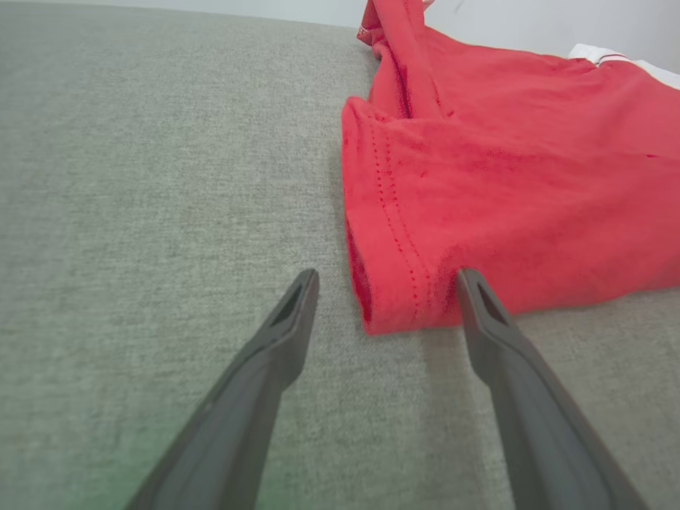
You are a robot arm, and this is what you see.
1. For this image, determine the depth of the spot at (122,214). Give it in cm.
About 12.6 cm.
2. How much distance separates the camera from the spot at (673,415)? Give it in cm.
About 9.7 cm.
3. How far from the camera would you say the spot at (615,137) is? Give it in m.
About 0.197 m.
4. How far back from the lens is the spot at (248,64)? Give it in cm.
About 20.7 cm.
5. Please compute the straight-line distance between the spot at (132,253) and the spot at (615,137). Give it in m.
About 0.264 m.
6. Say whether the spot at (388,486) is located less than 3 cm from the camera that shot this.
Nope.
